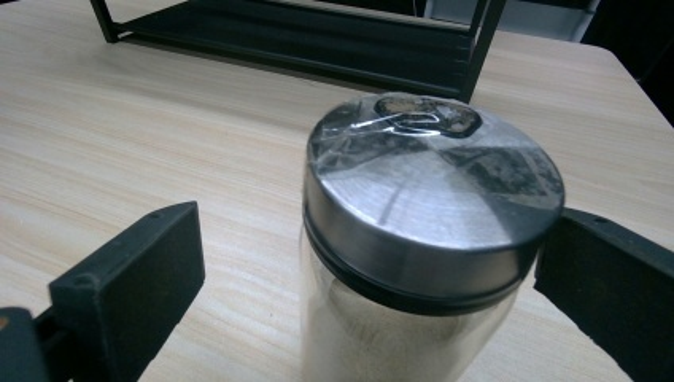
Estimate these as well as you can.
Point <366, 323> lies at roughly 3 inches from the camera.
The camera sees point <385, 129> at a depth of 3 inches.
Weighing point <123, 59> against point <504, 169> for camera distance, the nearer is point <504, 169>.
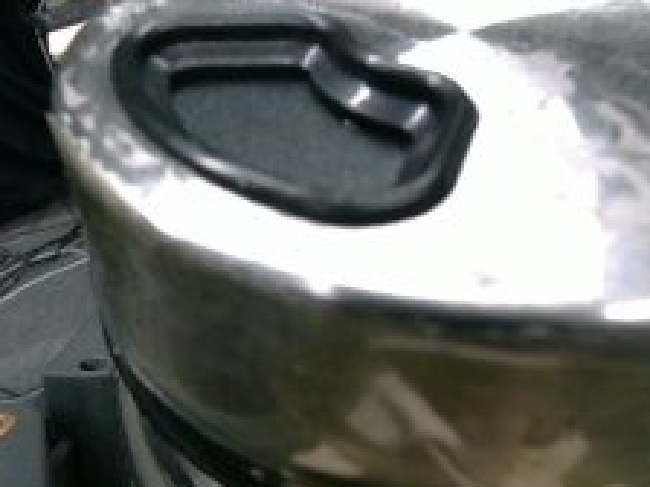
Point <71, 239> lies at roughly 86 inches from the camera.
The camera sees point <36, 326> at a depth of 72 inches.
Weighing point <24, 346> against point <44, 242> for camera distance, the nearer is point <24, 346>.
